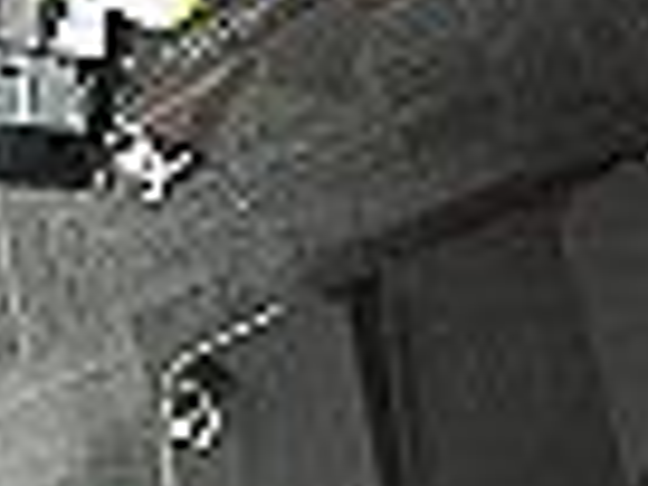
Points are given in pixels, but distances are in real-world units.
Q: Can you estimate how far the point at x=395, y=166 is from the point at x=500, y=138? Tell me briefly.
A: Close to 13.5 cm.
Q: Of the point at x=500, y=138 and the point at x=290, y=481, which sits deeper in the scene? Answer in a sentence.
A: My answer is the point at x=500, y=138.
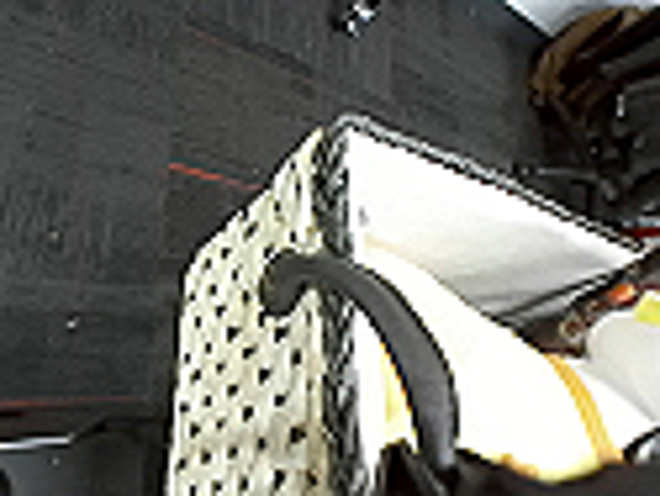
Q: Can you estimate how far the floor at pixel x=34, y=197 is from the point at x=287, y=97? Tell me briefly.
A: Close to 58.5 cm.
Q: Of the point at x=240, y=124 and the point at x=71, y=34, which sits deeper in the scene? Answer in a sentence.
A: My answer is the point at x=240, y=124.
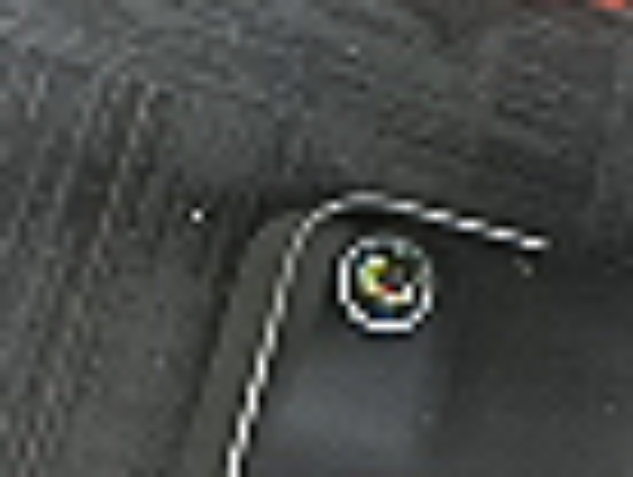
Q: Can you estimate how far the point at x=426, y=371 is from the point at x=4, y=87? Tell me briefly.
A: Close to 45.4 cm.
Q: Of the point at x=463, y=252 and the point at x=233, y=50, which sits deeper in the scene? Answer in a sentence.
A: My answer is the point at x=233, y=50.
